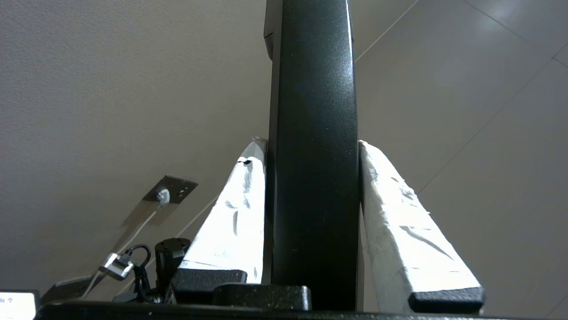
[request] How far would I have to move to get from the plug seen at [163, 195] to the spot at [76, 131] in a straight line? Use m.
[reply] 0.370 meters or so.
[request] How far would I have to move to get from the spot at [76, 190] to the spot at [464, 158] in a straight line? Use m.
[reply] 1.048 meters or so.
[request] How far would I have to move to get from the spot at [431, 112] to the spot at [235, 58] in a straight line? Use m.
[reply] 0.699 meters or so.
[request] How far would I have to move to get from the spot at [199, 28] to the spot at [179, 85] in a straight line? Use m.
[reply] 0.116 meters or so.
